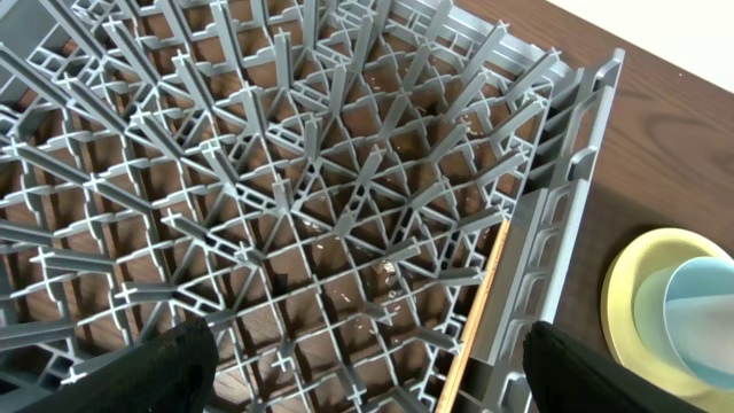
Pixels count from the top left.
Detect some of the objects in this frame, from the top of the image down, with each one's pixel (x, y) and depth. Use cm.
- gray dish rack: [322, 185], 33.8 cm
- yellow plate: [651, 251], 38.8 cm
- light blue cup: [684, 313], 34.9 cm
- wooden chopstick: [452, 384], 31.4 cm

